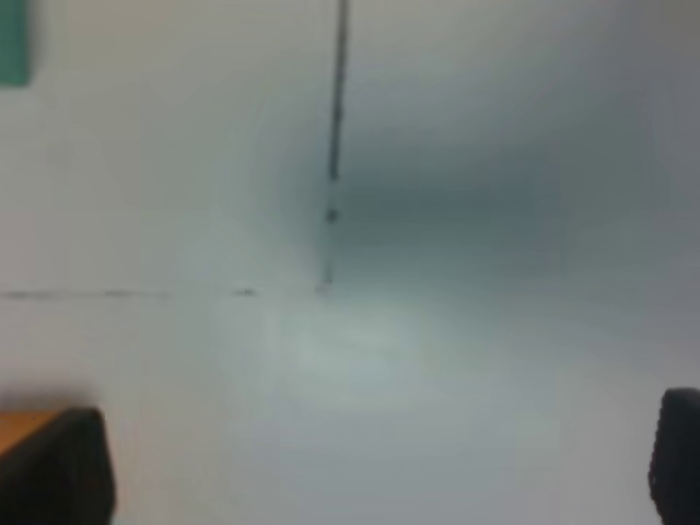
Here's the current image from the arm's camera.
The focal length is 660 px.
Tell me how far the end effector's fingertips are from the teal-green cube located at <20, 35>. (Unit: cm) 17.6cm
